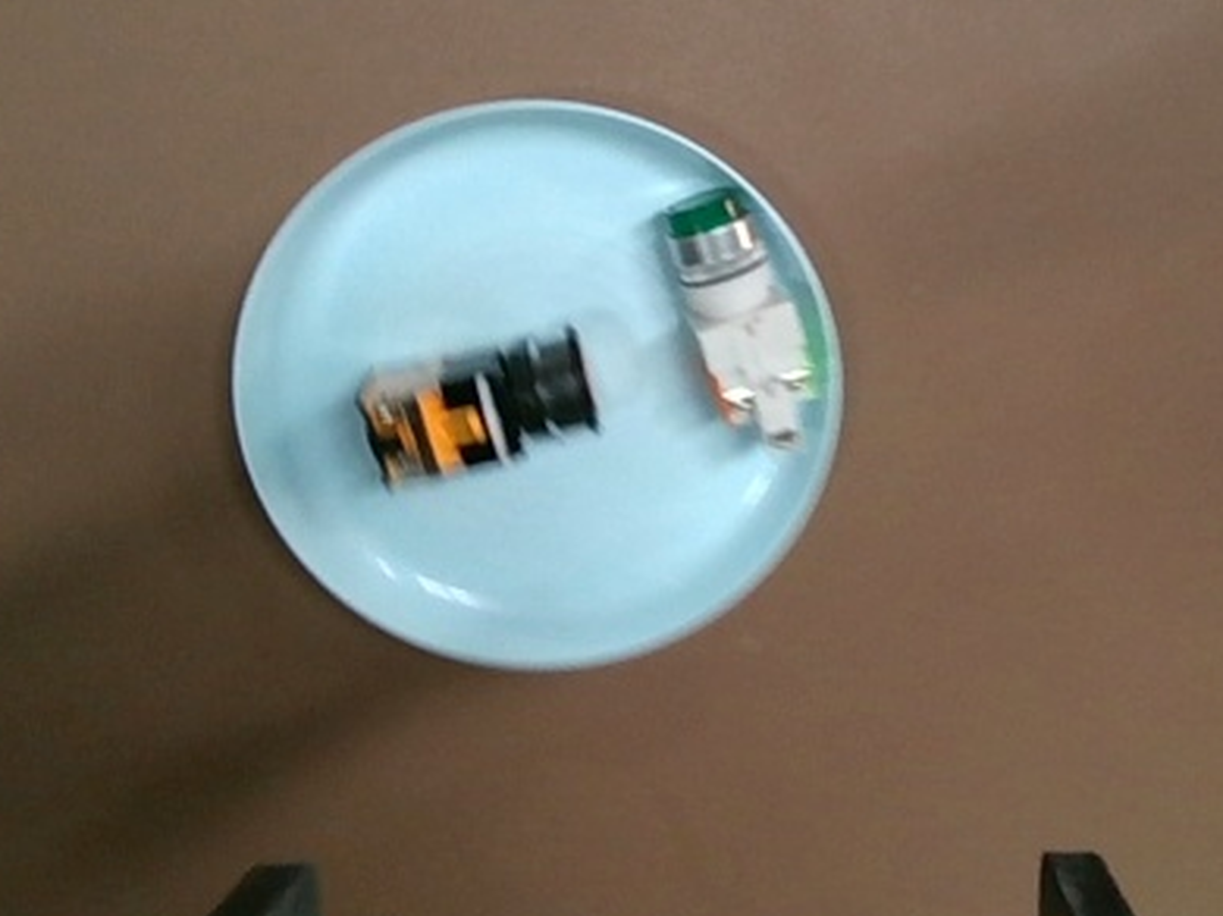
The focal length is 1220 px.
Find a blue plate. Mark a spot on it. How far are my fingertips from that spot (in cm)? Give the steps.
Where the fingertips would meet: at (690, 883), depth ≈ 16.4 cm
Blue plate: at (487, 224), depth ≈ 37.3 cm
Ahead = object depth - fingertip depth = 37.3 - 16.4 = 20.9 cm
Right of the fingertips ≈ -7.5 cm
Down from the fingertips ≈ -12.3 cm
Straight-line distance = √(ahead² + right² + down²) = √(20.9² + (-7.5)² + (-12.3)²) = 25.4 cm
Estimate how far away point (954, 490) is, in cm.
43.6
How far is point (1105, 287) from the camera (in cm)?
41.9
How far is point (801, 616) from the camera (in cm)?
44.2
